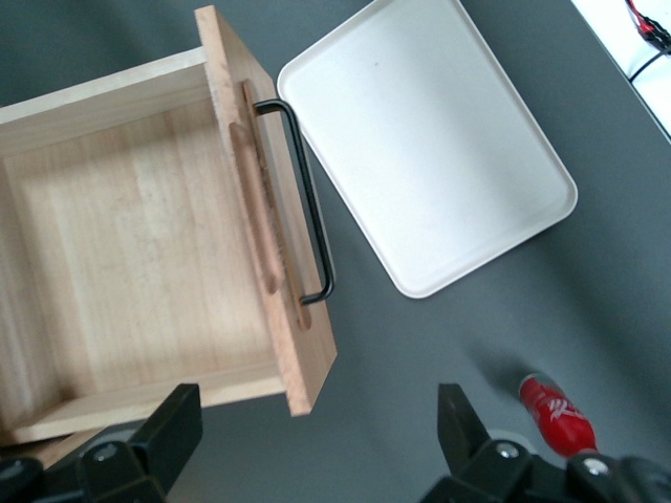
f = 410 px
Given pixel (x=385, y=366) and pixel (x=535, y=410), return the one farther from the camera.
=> Pixel (x=385, y=366).
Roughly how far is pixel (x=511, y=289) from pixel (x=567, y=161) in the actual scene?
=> 18.6 cm.
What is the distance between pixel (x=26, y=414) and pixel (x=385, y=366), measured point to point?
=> 42.0 cm.
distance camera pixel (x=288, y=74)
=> 57.9 cm.
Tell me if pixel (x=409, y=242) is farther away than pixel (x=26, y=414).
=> Yes.
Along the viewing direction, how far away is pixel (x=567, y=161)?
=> 53.3 cm.
